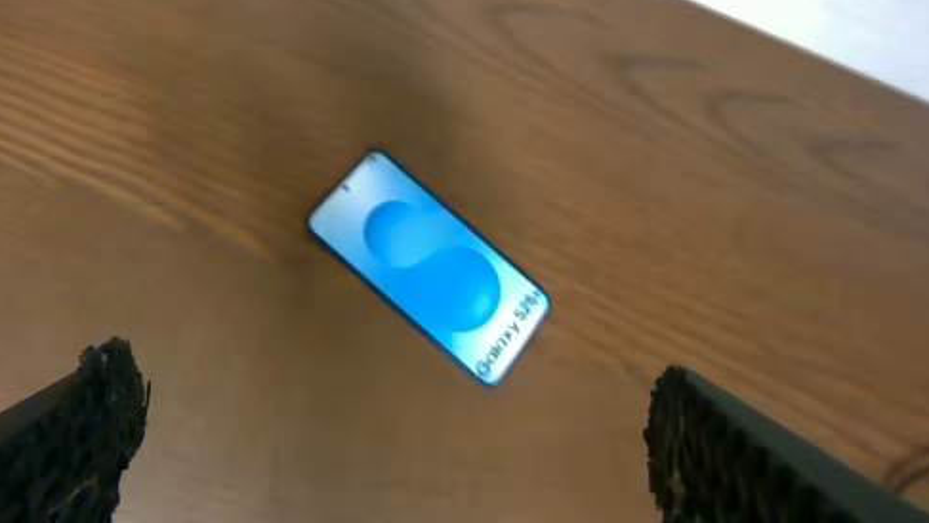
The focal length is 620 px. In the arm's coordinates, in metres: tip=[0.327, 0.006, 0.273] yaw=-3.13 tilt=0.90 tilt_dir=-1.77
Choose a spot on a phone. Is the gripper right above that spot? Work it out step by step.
Phone: at (418, 254)
Spot straight below the gripper: (260, 435)
Gap right in the image ~ 0.089 m
Gap up in the image ~ 0.110 m
Image right, in the arm's axes = (cos(yaw), sin(yaw)) = (cos(-3.13), sin(-3.13)) = (-1.000, -0.012)
Image up, in the arm's axes = (-sin(yaw), cos(yaw)) = (0.012, -1.000)
Move = gap right * image right + gap up * image up = 0.089 * (-1.000, -0.012) + 0.110 * (0.012, -1.000) = (-0.088, -0.111) m
Target = tip + move = (0.327, 0.006) + (-0.088, -0.111) = (0.239, -0.105) m
Length of the move = sqrt((-0.088)**2 + (-0.111)**2) = 0.142 m
Lined up (within 0.02 m)? 0.142 >= 0.02, so no
